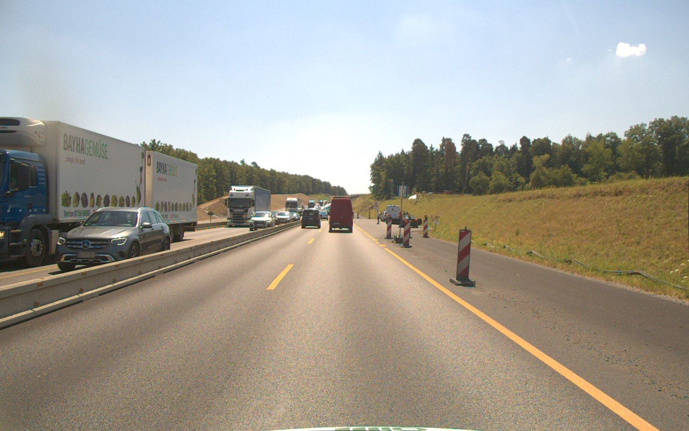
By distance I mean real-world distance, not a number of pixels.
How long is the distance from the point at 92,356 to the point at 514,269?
13.5 m

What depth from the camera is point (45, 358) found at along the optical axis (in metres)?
6.16

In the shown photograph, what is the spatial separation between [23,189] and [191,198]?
1615cm

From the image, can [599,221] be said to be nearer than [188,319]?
No

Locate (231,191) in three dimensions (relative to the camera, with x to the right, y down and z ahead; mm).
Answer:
(-12004, -2022, 58925)

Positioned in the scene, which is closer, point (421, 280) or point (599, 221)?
point (421, 280)

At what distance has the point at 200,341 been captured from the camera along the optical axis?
7.08 m

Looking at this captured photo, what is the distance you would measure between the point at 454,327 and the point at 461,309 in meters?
1.58

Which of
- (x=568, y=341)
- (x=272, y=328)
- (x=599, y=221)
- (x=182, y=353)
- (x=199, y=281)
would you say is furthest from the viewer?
(x=599, y=221)

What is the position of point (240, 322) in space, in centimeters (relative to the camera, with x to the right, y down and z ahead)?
(-156, 150, 827)

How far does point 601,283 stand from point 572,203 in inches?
776

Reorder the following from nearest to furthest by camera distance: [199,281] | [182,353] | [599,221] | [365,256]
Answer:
[182,353], [199,281], [365,256], [599,221]

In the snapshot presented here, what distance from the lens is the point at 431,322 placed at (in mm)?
8397

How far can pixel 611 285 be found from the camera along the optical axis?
13.5 m

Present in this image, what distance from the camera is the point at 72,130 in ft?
57.9

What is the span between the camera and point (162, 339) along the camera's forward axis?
7.17 metres

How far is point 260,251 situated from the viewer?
916 inches

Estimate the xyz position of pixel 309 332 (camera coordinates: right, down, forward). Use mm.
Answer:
(-536, 1513, 7678)

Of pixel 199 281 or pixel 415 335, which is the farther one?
pixel 199 281

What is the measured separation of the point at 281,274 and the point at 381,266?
12.4 ft

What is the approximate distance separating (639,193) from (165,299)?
883 inches

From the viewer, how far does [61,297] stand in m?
9.22

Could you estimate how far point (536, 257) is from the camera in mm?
22439
